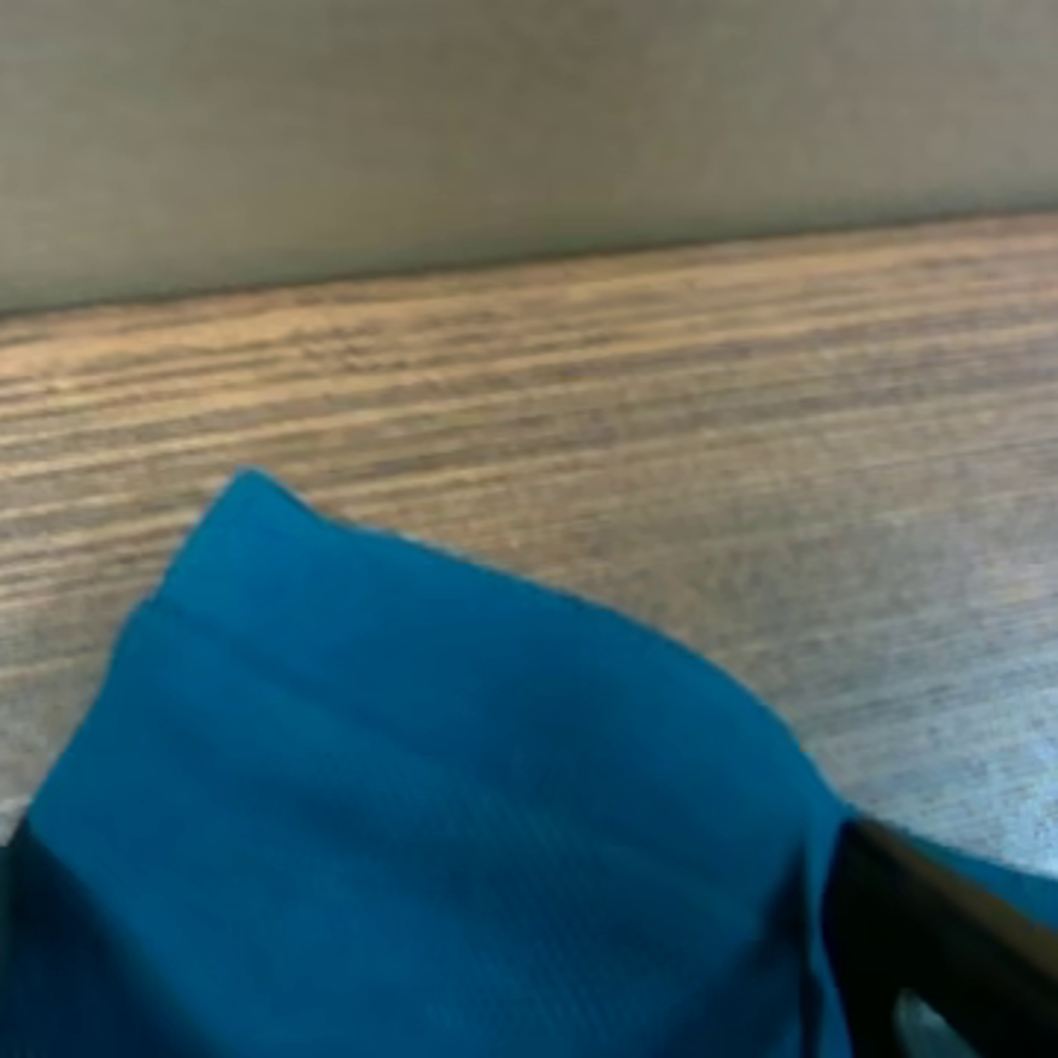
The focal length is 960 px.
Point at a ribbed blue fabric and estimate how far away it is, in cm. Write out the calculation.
Pixel: (433, 827)
Endpoints: (60, 764), (809, 764)
Size in the image = 809 - 60 = 749 px
Physical size: about 8.7 cm
Distance = focal length * physical size / size in the image = 960 * 8.7 / 749 = 11.2 cm
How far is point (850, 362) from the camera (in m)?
0.14
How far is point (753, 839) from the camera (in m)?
0.10
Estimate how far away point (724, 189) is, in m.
0.14
